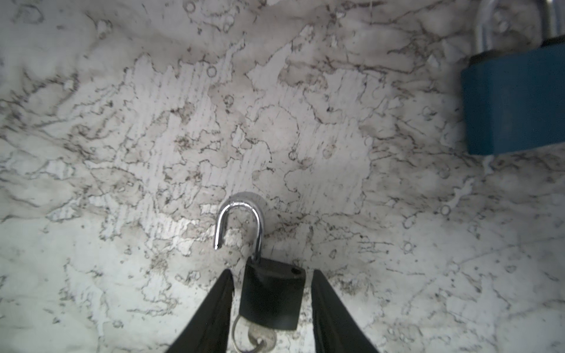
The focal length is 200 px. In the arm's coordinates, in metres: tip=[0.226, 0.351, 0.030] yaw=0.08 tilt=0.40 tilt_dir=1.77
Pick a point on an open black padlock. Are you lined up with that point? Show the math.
Open black padlock: at (271, 293)
Spot straight below the gripper: (272, 281)
Error right in the image: about 0.000 m
Error up in the image: about -0.005 m
Image right, in the arm's axes = (cos(yaw), sin(yaw)) = (cos(0.08), sin(0.08)) = (0.997, 0.080)
Image up, in the arm's axes = (-sin(yaw), cos(yaw)) = (-0.080, 0.997)
Move = error right * image right + error up * image up = 0.000 * (0.997, 0.080) + (-0.005) * (-0.080, 0.997) = (0.000, -0.005) m
New position = tip + move = (0.226, 0.351) + (0.000, -0.005) = (0.226, 0.346) m
Distance to move = sqrt(0.000^2 + (-0.005)^2) = 0.005 m
Lined up (within 0.02 m)? 0.005 < 0.02, so yes
